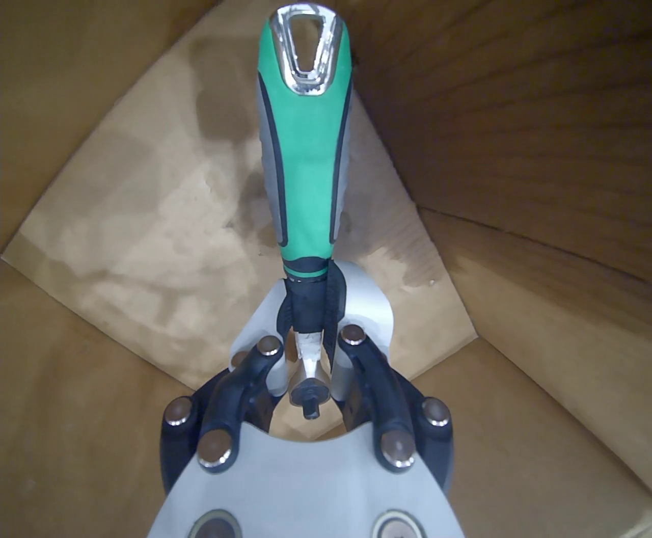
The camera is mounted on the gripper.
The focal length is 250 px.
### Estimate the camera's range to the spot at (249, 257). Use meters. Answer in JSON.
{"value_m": 0.160}

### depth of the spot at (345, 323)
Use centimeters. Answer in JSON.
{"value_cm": 9.3}

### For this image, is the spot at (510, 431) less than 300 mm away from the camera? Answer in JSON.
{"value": true}

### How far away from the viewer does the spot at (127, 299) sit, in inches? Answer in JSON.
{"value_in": 6.4}

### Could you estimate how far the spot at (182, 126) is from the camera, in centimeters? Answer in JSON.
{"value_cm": 12.4}

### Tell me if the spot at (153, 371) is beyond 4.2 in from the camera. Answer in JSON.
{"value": true}

